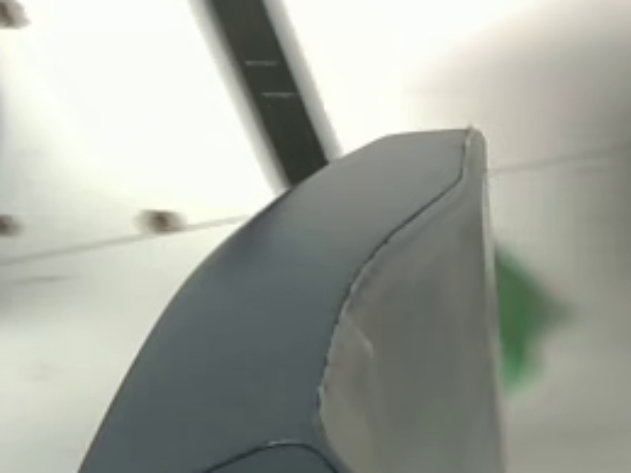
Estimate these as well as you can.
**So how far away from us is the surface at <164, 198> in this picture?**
11.2 inches

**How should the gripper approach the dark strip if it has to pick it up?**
Slowly, gripping across its narrow width

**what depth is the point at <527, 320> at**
11.0 inches

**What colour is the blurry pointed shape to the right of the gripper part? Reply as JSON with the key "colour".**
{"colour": "green"}

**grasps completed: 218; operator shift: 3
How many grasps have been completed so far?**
218 grasps

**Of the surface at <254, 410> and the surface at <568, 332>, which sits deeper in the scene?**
The surface at <568, 332>

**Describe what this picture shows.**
A large grey, curved gripper part fills the foreground over a blurry white surface with a dark strip, some small brown spots and a green shape.

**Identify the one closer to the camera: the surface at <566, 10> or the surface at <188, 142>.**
The surface at <566, 10>

